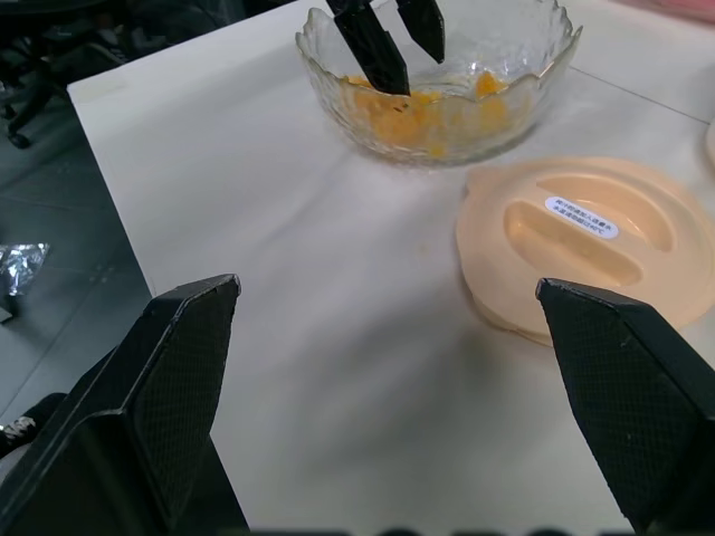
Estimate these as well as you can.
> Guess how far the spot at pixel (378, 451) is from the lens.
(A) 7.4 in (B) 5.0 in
(A) 7.4 in
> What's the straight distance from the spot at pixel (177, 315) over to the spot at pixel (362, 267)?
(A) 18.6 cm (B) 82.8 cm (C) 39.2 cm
(A) 18.6 cm
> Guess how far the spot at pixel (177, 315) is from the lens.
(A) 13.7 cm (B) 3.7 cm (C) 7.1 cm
(C) 7.1 cm
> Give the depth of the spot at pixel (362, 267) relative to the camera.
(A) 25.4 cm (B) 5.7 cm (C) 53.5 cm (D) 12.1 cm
(A) 25.4 cm
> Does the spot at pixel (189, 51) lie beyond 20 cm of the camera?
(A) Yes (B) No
(A) Yes
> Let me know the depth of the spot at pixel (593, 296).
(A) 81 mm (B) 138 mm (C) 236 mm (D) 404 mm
(A) 81 mm
